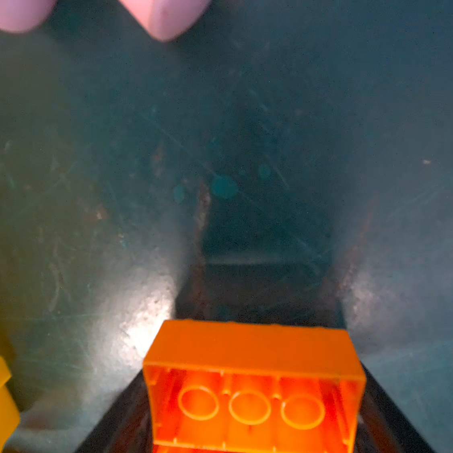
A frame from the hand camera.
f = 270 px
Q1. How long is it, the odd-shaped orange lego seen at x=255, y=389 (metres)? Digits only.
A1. 0.057

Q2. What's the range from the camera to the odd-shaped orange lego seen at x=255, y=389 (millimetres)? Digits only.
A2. 74

